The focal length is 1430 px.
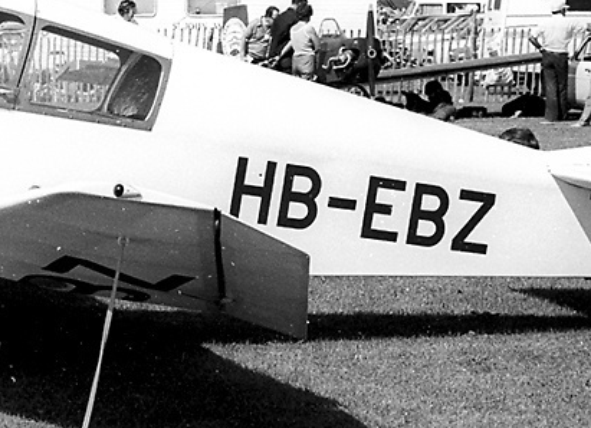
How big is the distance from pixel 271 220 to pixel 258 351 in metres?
0.78

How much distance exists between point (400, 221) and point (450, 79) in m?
19.9

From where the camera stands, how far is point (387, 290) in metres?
9.11

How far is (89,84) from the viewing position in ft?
22.8

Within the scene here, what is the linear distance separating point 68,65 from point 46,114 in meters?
0.30

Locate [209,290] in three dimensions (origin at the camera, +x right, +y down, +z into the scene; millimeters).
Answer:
(-336, 299, 5581)

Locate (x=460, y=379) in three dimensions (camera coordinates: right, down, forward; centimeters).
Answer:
(80, 81, 710)

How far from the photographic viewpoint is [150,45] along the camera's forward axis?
23.0 ft

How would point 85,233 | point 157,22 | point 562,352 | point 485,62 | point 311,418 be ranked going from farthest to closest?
point 157,22 > point 485,62 > point 562,352 > point 311,418 > point 85,233

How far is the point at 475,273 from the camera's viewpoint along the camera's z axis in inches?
301

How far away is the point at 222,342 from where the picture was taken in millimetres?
7710

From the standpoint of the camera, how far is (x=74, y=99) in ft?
22.6

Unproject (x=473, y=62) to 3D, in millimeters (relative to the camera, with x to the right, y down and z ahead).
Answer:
(2701, -2314, 22123)

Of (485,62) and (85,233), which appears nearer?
(85,233)

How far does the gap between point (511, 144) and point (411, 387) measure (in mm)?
1732

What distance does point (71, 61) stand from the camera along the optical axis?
697 cm

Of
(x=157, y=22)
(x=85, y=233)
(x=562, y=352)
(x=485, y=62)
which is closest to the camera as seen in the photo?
(x=85, y=233)

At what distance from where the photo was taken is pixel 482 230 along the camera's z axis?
7582 millimetres

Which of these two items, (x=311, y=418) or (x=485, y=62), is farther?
(x=485, y=62)

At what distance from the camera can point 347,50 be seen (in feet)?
65.5

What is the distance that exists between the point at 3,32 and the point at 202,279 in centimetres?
199

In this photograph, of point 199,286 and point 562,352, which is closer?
point 199,286

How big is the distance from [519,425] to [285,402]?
1.04 m
